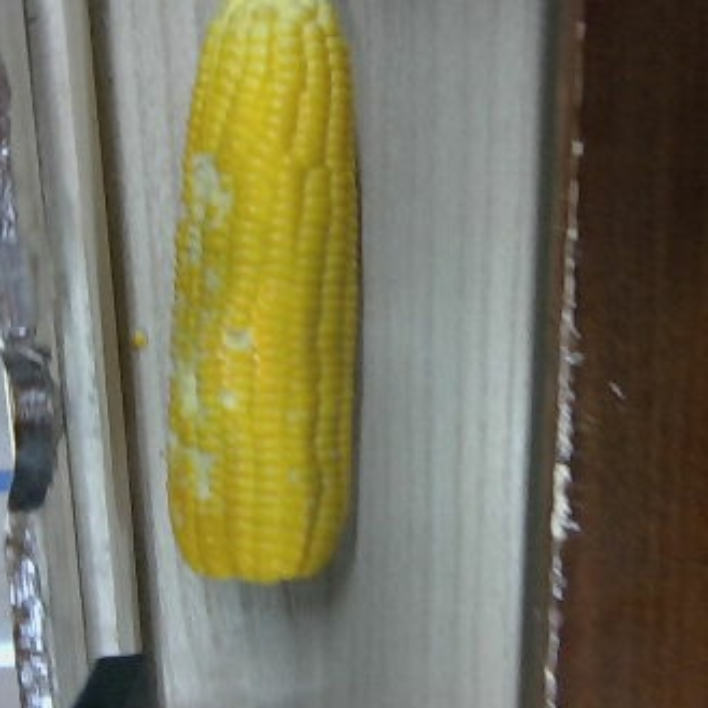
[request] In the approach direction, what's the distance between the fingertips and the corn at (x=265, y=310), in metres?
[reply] Around 0.085 m forward.
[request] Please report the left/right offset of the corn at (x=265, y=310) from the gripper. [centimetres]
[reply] Around 3.8 cm left.
